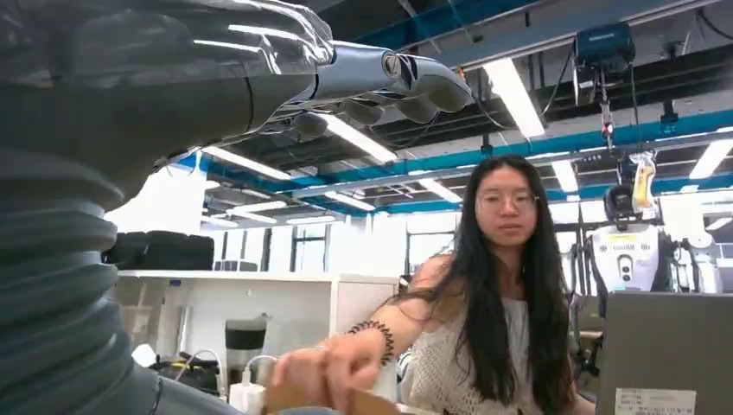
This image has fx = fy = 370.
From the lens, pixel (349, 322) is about 66.1 cm away.
